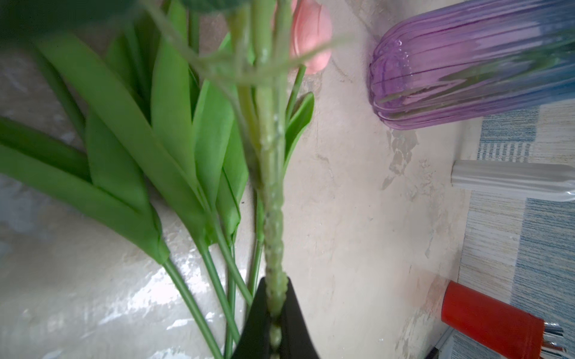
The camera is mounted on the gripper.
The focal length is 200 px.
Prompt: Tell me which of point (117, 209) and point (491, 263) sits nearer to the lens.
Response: point (117, 209)

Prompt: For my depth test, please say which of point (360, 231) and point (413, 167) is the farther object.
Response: point (413, 167)

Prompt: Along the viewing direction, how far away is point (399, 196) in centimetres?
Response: 29.5cm

